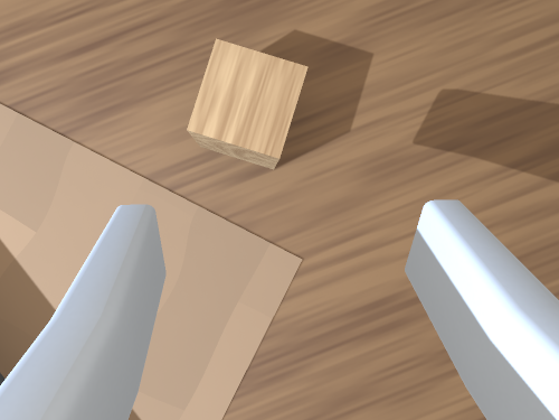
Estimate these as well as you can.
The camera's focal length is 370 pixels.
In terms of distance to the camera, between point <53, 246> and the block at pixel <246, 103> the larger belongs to point <53, 246>.
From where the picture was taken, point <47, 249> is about 0.194 meters away.
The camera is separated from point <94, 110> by 0.197 meters.
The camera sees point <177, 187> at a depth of 0.201 meters.
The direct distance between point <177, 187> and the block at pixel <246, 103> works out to 0.067 meters.
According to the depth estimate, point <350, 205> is 0.208 meters from the camera.
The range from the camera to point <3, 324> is 0.193 meters.
